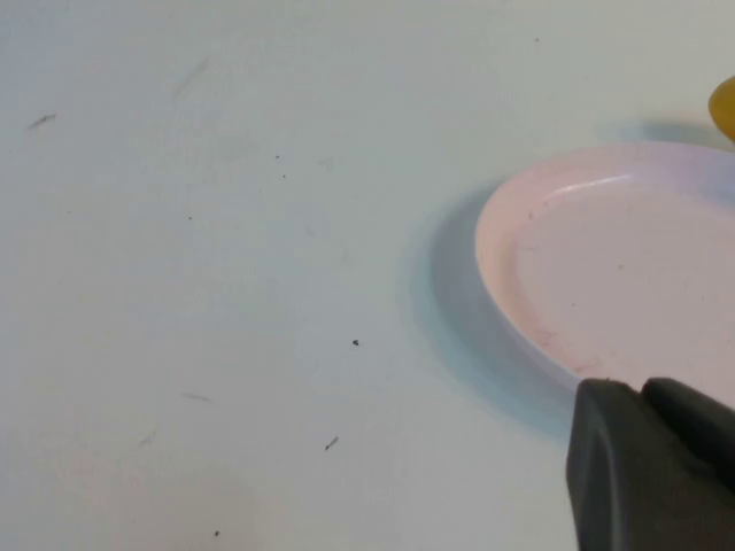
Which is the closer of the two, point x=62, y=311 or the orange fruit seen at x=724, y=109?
point x=62, y=311
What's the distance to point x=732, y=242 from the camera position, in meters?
0.322
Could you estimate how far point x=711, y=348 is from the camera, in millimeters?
277
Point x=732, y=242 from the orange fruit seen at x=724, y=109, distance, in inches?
3.5
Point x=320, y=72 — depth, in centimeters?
48.1
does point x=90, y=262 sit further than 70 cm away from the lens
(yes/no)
No
